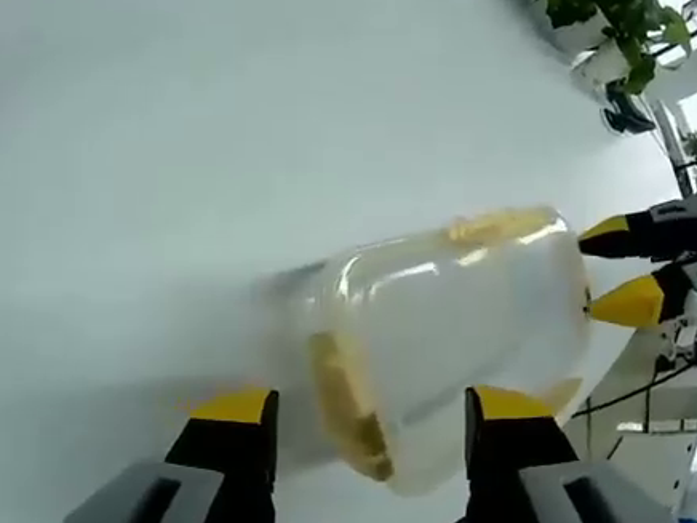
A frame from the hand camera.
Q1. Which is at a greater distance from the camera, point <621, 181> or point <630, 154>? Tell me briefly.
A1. Of point <621, 181> and point <630, 154>, the camera is farther from point <630, 154>.

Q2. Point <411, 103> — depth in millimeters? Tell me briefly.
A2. The range from the camera to point <411, 103> is 238 mm.

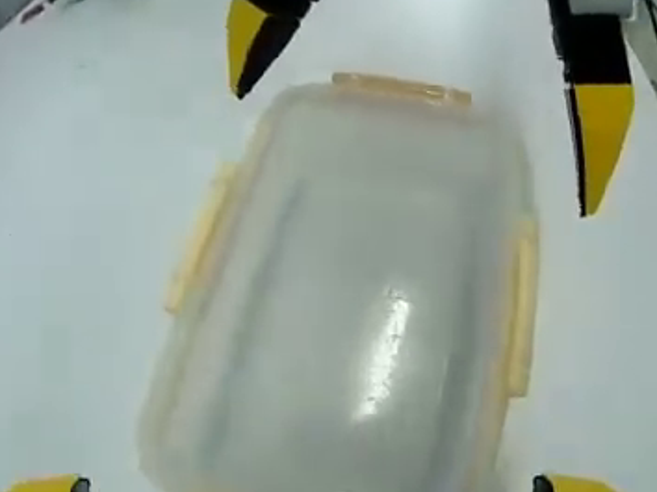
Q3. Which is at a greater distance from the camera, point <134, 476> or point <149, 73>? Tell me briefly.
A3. Of point <134, 476> and point <149, 73>, the camera is farther from point <149, 73>.

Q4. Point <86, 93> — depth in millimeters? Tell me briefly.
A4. The range from the camera to point <86, 93> is 324 mm.

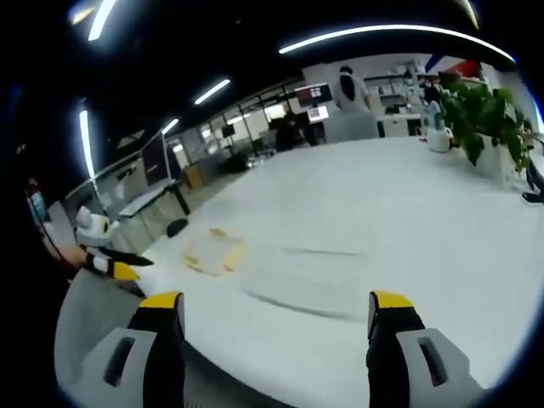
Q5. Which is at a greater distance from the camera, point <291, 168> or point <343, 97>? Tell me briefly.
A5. Of point <291, 168> and point <343, 97>, the camera is farther from point <343, 97>.

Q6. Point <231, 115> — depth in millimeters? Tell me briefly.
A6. The range from the camera to point <231, 115> is 4882 mm.

